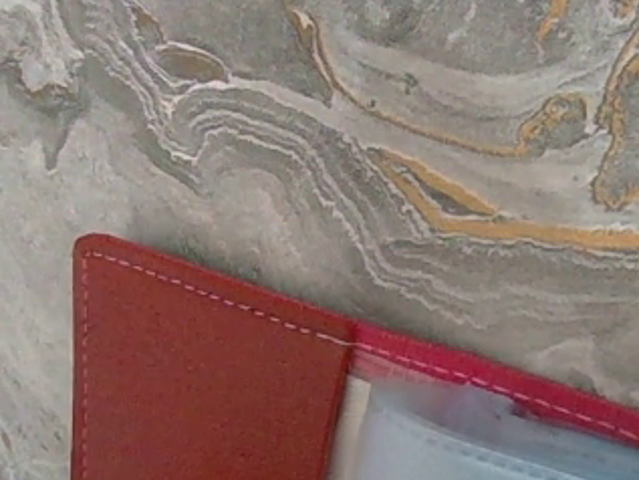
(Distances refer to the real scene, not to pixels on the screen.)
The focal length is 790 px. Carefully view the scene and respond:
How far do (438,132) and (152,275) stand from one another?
0.058 metres

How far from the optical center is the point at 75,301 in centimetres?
15.5

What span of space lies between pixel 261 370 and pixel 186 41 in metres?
0.055

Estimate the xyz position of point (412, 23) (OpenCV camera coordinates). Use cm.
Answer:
(1.3, -2.9, 11.0)

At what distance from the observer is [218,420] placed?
13.2 cm

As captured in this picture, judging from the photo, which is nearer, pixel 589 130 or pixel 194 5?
pixel 589 130

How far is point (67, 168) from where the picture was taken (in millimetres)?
160

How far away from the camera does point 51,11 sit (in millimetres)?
160

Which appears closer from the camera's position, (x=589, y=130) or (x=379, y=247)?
(x=589, y=130)

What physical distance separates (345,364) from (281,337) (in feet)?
0.040

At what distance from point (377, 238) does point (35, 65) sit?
0.085 meters

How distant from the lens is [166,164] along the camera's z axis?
143 mm

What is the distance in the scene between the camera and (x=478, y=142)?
104mm

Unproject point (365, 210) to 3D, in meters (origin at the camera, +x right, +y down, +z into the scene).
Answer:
(0.007, -0.004, 0.117)

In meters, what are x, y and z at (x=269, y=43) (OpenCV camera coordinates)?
(-0.007, -0.030, 0.127)

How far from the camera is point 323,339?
11.8 centimetres

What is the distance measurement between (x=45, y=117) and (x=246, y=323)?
65 millimetres

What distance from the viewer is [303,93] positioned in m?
0.123

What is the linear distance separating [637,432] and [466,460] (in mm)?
22

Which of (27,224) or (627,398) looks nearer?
(627,398)

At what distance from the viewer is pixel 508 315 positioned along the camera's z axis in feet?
0.336

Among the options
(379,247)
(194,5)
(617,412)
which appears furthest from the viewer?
(194,5)

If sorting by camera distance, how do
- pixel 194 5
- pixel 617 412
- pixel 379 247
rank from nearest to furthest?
pixel 617 412 < pixel 379 247 < pixel 194 5
